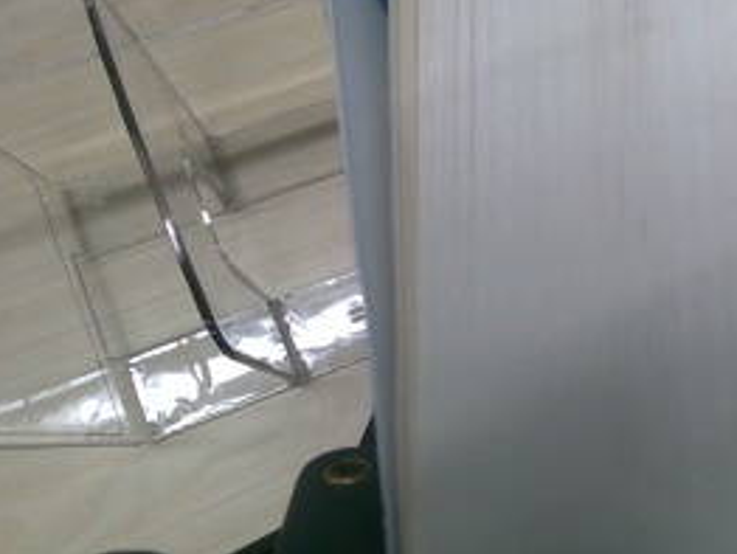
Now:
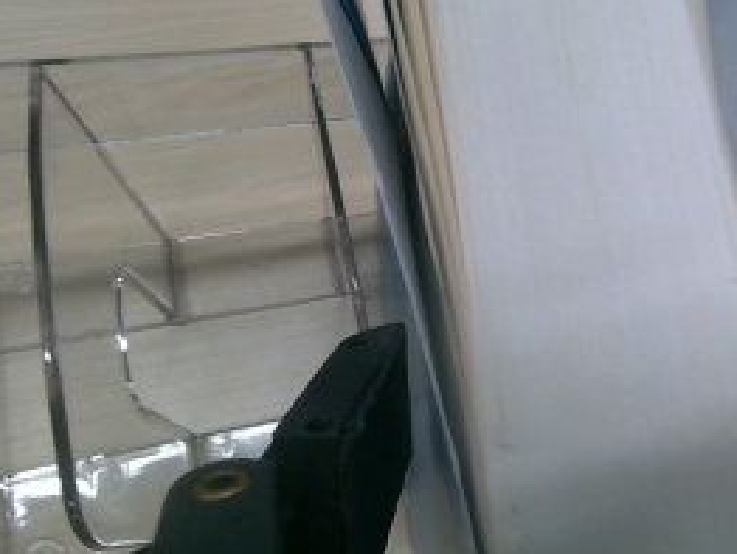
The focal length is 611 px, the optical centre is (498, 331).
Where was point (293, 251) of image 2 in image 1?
[321, 134]
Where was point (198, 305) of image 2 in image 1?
[247, 191]
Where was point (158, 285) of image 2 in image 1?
[215, 175]
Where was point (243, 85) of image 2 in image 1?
out of view
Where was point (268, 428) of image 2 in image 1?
[324, 285]
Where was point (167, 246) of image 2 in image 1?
[208, 141]
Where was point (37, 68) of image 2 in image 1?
out of view
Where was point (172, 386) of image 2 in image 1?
[240, 264]
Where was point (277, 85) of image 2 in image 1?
out of view
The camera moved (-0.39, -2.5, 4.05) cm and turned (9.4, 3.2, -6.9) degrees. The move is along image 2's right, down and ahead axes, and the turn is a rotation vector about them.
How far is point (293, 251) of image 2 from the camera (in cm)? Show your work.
In image 1: (321, 134)
Lens distortion: small
With the camera's turn undone = (321, 134) rotated by (-9.4, -3.2, 6.9) degrees = (310, 216)
Disparity in y = 216 - 251 = -35 px
Pixels from centre = 216 - 331 = -115 px
Depth = (focal length × move down - pixels from centre × move ahead) / disparity = (611 × (-2.5) - (-115) × 4.05) / (-35) = (-1527.5 - (-465.75)) / (-35) = -1061.75 / (-35) = 30.3 cm
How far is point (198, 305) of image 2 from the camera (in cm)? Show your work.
In image 1: (247, 191)
Lens distortion: small
With the camera's turn undone = (247, 191) rotated by (-9.4, -3.2, 6.9) degrees = (227, 261)
Disparity in y = 261 - 305 = -44 px
Pixels from centre = 261 - 331 = -70 px
Depth = (focal length × move down - pixels from centre × move ahead) / disparity = (611 × (-2.5) - (-70) × 4.05) / (-44) = (-1527.5 - (-283.5)) / (-44) = -1244 / (-44) = 28.3 cm
